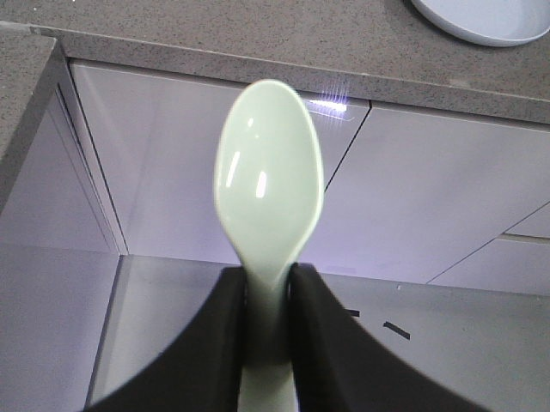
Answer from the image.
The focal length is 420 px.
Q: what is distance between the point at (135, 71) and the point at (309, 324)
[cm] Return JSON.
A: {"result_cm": 51.8}
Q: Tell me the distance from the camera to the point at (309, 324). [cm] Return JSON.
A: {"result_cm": 8.7}
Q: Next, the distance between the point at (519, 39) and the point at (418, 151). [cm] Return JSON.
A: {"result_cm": 19.8}
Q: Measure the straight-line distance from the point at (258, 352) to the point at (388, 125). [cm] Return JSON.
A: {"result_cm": 55.1}
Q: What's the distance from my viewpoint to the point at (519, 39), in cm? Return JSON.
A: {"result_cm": 57.0}
